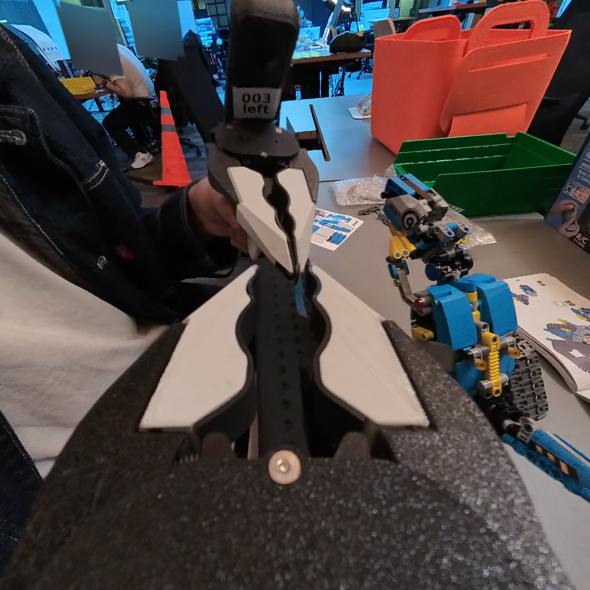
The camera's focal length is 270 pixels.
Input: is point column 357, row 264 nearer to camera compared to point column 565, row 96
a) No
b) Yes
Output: b
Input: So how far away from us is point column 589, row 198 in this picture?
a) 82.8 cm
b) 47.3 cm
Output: b
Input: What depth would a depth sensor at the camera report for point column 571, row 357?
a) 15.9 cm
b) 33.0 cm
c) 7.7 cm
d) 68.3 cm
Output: b
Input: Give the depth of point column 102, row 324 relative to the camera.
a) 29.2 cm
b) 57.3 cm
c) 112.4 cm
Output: a
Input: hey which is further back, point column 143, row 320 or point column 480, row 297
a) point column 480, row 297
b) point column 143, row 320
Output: b
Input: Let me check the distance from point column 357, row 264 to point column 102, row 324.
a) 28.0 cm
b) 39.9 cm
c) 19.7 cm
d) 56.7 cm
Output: b
